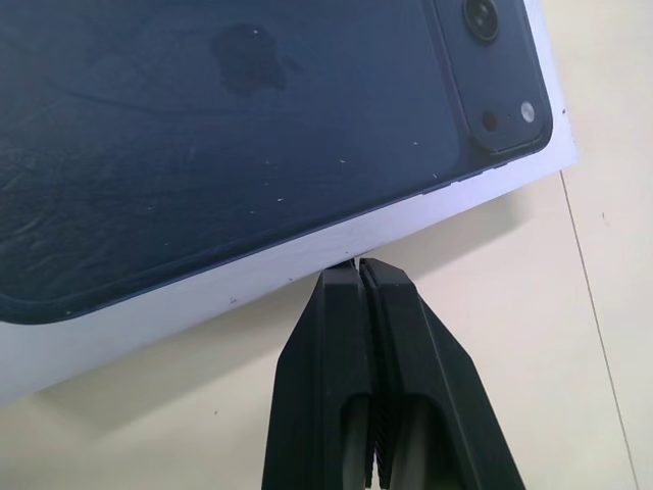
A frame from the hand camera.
Q: Which lies at the greater depth: pixel (124, 53) or pixel (569, 255)?
(a) pixel (124, 53)
(b) pixel (569, 255)
A: (b) pixel (569, 255)
Q: From this vantage point, how far off is pixel (280, 188)?
(a) 9.3 cm
(b) 5.1 cm
A: (a) 9.3 cm
Q: Give me the depth of pixel (19, 50).
(a) 11.9 cm
(b) 7.5 cm
(c) 18.9 cm
A: (b) 7.5 cm
Q: I'm wondering how far pixel (280, 188) is from pixel (285, 170).
A: 0.4 cm
Q: Say the depth of pixel (285, 170).
(a) 9.4 cm
(b) 17.6 cm
A: (a) 9.4 cm
Q: Which of these is closer to the viewer: pixel (460, 161) or pixel (333, 87)?
(a) pixel (333, 87)
(b) pixel (460, 161)
A: (a) pixel (333, 87)
Q: Taking depth into account, what's the distance between pixel (460, 161) and pixel (19, 50)?
(a) 11.1 cm
(b) 7.5 cm
(c) 5.0 cm
(d) 16.5 cm
A: (a) 11.1 cm
